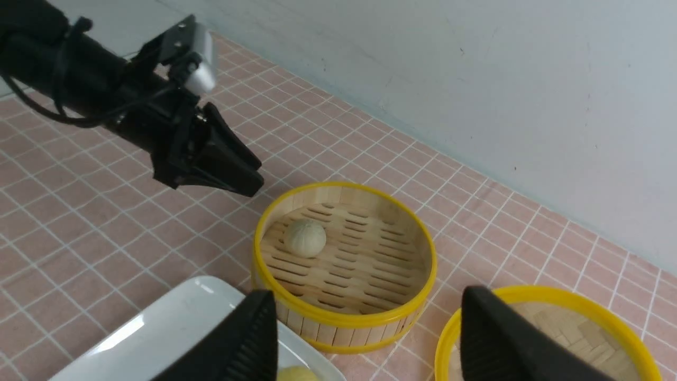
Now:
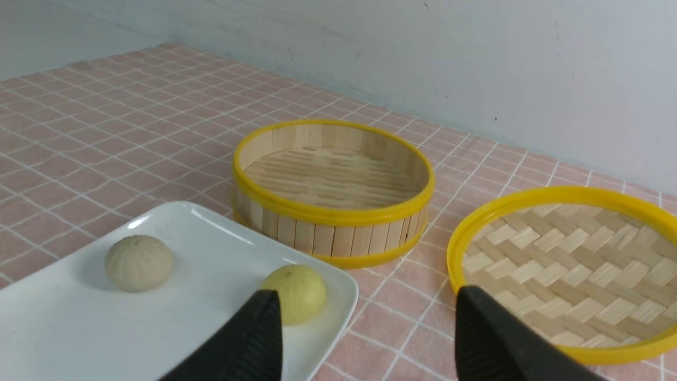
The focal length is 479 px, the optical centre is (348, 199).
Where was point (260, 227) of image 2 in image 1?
hidden
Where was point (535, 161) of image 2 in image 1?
[546, 220]
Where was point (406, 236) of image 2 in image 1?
[402, 327]
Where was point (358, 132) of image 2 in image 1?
[374, 197]
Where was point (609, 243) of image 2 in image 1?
[585, 357]
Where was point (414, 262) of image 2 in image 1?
[407, 349]
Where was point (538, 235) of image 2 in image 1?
hidden
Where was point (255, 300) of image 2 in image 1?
on the gripper
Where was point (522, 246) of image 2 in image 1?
hidden
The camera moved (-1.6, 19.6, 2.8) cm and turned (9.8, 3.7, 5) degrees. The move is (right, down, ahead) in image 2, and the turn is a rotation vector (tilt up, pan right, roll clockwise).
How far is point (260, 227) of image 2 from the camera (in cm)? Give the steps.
Match in image 1: hidden, so can't triangulate
Depth by eye: about 48.3 cm
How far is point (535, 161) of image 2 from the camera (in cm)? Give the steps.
Match in image 1: (546, 220)
Lens distortion: small
With the camera's turn undone = (546, 220) rotated by (-9.8, -3.7, -5) degrees = (519, 286)
Disparity in y = 286 - 161 = 125 px
Pixels from centre = 286 - 199 = 87 px
Depth = (focal length * move down - pixels from centre * move ahead) / disparity = (479 * 19.6 - 87 * 2.8) / 125 = (9388.4 - 243.6) / 125 = 9144.8 / 125 = 73.2 cm
